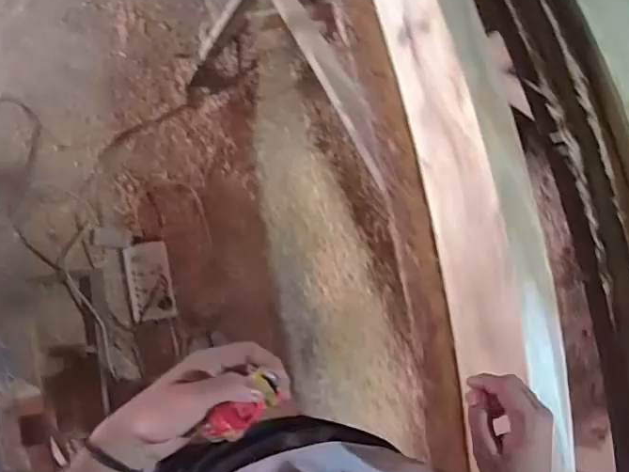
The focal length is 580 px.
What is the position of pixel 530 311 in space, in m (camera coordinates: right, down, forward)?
(0.266, 0.088, 0.669)

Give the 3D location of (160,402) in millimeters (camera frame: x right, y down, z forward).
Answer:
(-118, 129, 424)

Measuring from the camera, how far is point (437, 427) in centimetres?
82.6

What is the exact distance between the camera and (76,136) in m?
1.49

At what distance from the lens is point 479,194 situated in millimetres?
722

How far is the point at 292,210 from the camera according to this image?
5.002 feet

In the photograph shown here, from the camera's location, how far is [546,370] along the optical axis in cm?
65.1

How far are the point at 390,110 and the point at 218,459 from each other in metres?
0.59

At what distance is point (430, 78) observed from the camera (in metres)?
0.80

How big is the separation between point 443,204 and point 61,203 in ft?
3.51

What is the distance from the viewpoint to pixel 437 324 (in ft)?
2.80

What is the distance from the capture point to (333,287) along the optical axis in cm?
149.1

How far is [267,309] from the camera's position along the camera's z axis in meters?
1.46

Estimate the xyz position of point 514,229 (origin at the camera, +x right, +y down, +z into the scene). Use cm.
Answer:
(24.7, -0.9, 68.1)

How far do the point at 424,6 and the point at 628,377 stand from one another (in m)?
0.66
